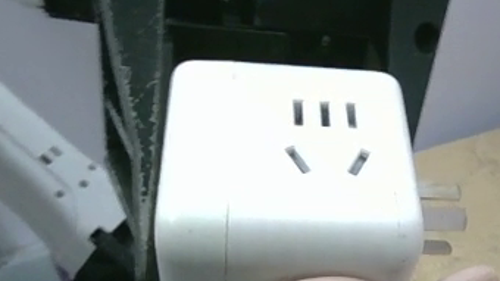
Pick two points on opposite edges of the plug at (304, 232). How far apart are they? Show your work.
Actual span ≈ 5.6 cm
Opposite edges: (155, 224), (422, 240)
Apparent span = sqrt((422 - 155)^2 + (240 - 224)^2) = 267 px
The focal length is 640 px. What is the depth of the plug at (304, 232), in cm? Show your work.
Distance from the camera = focal length * actual span / apparent span = 640 * 5.6 / 267 = 13.4 cm
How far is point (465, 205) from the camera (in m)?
0.64
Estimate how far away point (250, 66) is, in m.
0.16
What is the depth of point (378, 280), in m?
0.14
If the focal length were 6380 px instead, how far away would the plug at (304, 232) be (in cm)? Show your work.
Distance from the camera = focal length * actual span / apparent span = 6380 * 5.6 / 267 = 133.8 cm
